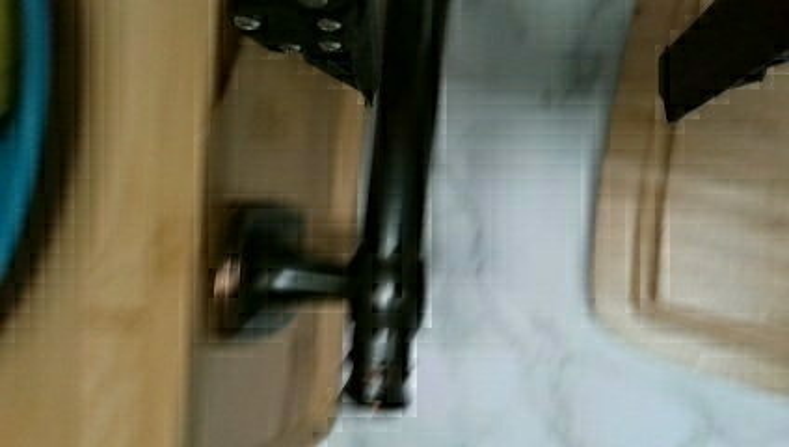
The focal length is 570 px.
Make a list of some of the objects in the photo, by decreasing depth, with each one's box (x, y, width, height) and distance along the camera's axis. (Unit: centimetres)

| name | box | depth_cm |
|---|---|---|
| wooden cutting board | [594, 0, 195, 391] | 22.7 |
| black cylindrical handle | [346, 0, 101, 408] | 18.4 |
| wooden cutting board | [0, 0, 365, 447] | 16.9 |
| blue round plate | [0, 0, 52, 279] | 14.4 |

